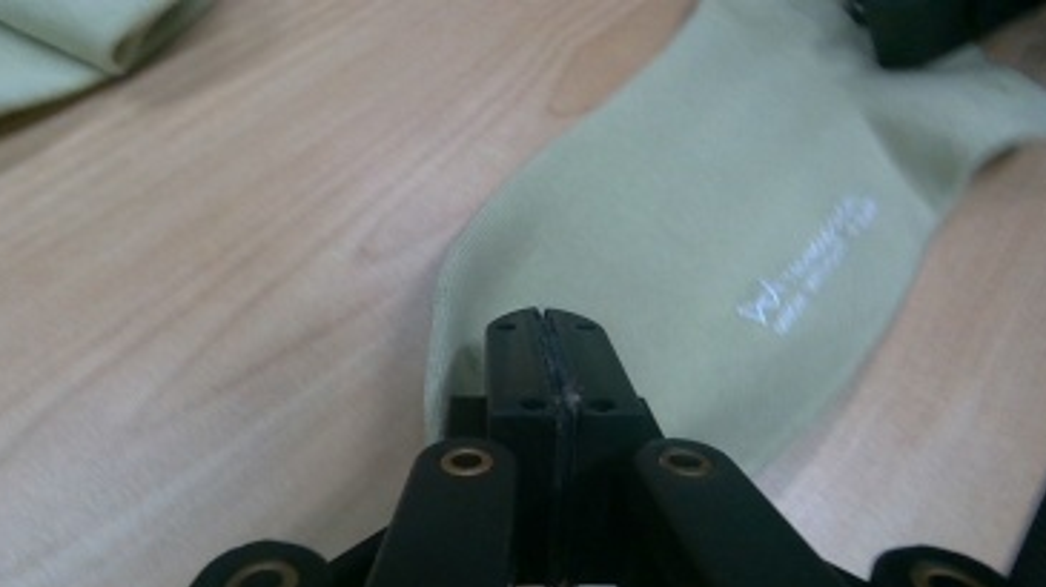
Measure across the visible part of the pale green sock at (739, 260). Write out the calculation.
Actual span: about 7.8 cm
Edge pixels: (589, 121), (856, 368)
Apparent span = sqrt((856 - 589)^2 + (368 - 121)^2) = 364 px
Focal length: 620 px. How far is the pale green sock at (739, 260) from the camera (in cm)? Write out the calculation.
Distance from the camera = focal length * actual span / apparent span = 620 * 7.8 / 364 = 13.3 cm
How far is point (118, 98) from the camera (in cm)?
13.2
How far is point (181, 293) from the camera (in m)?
0.11
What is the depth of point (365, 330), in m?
0.12
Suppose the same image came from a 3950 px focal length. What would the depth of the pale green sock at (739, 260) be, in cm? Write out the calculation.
Distance from the camera = focal length * actual span / apparent span = 3950 * 7.8 / 364 = 84.6 cm
